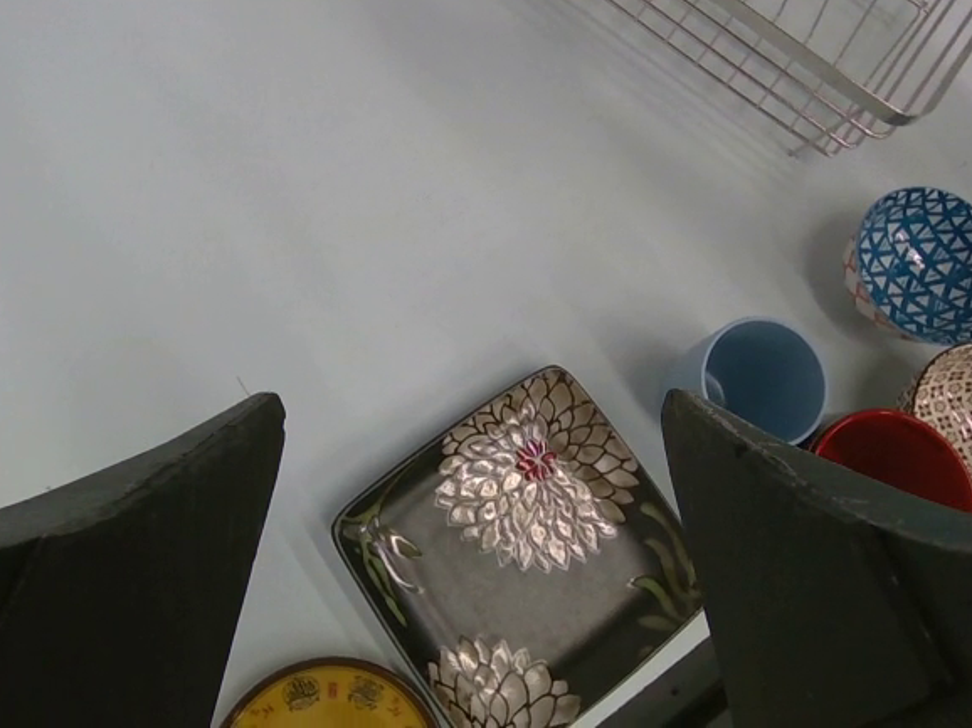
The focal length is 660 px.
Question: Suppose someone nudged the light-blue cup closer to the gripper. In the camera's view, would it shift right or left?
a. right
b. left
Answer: b.

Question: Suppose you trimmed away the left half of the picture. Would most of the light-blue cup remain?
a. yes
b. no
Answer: a.

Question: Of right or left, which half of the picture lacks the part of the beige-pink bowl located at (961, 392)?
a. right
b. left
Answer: b.

